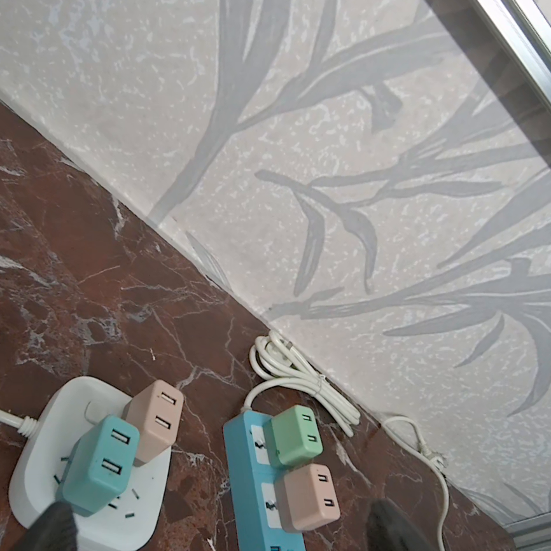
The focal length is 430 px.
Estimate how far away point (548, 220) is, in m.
0.48
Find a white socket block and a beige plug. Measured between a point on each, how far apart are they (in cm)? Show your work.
White socket block: pixel (116, 532), depth ≈ 27.4 cm
Beige plug: pixel (306, 497), depth ≈ 35.5 cm
Offset across the image ≈ 13.9 cm
Depth offset = 35.5 − 27.4 = 8.1 cm
Total distance = √(offset across the image² + depth offset²) = √(13.9² + 8.1²) = 16.1 cm
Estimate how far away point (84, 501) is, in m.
0.25
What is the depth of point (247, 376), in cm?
49.7
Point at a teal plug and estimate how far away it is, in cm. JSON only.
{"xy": [94, 481], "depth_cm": 23.7}
